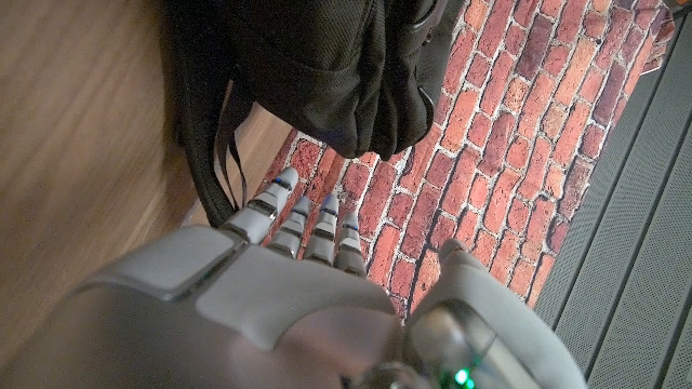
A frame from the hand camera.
For this image, is the surface at <157, 203> less than 100 mm away from the camera? (yes/no)
no
From the camera's point of view, which is nearer: the surface at <394, 212> or the surface at <588, 323>?
the surface at <394, 212>
Is the surface at <200, 179> at a shallower depth than the surface at <615, 286>? (yes/no)
yes
Estimate depth: the surface at <597, 107>. Roughly is fine.
728 mm
please estimate depth for the surface at <66, 97>
Roughly is fine.
123 mm
How much distance lies between the surface at <66, 97> and the surface at <394, 212>, point to point? Roughly is fine.
576 mm
